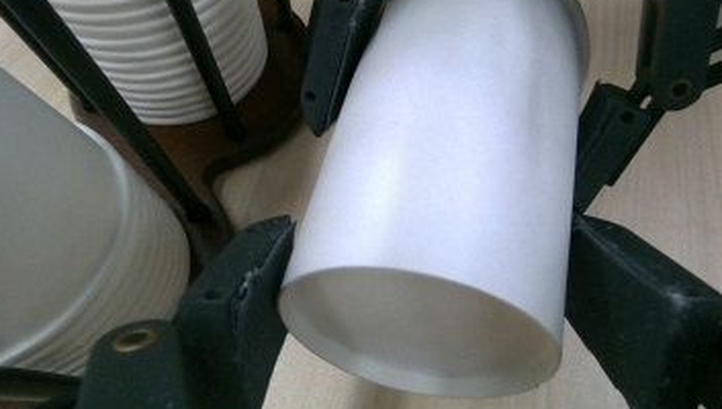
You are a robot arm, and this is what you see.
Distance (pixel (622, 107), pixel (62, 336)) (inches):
6
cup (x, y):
(444, 199)
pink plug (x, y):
Can't see any pink plug.
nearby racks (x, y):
(146, 156)
